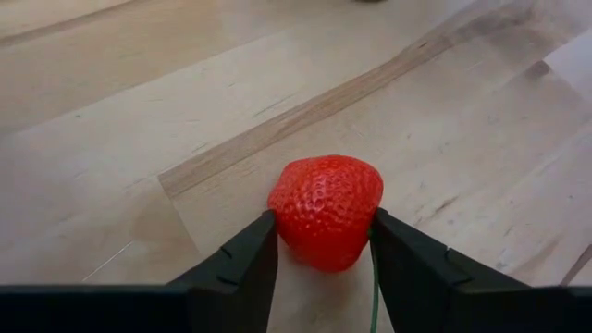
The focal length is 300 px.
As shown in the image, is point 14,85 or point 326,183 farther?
point 14,85

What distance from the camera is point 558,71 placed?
0.179m

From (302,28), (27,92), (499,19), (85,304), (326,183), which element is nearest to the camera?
(85,304)

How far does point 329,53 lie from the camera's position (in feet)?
0.516

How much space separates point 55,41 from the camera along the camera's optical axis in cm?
13.4

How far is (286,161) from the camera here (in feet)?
0.427

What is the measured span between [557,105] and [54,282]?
251mm

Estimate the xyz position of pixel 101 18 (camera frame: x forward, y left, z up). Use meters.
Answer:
(0.143, 0.095, 0.073)

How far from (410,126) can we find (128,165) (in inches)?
5.04

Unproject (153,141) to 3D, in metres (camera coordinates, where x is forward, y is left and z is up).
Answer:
(0.124, 0.061, 0.012)

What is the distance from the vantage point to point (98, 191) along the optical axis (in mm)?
114

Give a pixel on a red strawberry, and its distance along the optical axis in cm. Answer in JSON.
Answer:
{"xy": [326, 212], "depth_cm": 9.7}

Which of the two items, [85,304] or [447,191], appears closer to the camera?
[85,304]

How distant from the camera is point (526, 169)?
14.8 cm

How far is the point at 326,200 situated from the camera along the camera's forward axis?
3.88 inches

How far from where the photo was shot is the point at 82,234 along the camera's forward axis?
0.352ft

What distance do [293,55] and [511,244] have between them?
0.443ft

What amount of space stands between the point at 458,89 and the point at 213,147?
0.132m
